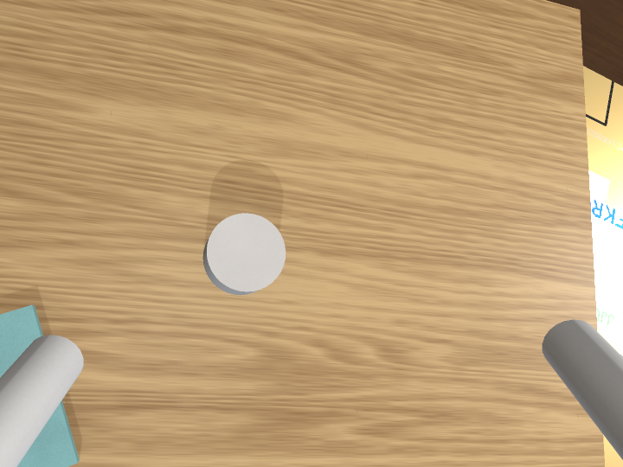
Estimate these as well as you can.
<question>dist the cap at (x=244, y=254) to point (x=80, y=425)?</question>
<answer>4.7 inches</answer>
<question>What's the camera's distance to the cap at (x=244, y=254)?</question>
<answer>11.2 inches</answer>
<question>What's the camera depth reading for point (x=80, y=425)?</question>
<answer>10.5 inches</answer>
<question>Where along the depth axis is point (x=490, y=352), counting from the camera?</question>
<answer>13.4 inches</answer>
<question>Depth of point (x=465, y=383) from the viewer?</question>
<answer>13.1 inches</answer>
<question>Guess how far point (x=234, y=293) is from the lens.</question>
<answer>11.7 inches</answer>
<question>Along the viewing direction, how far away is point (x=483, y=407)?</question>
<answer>13.1 inches</answer>
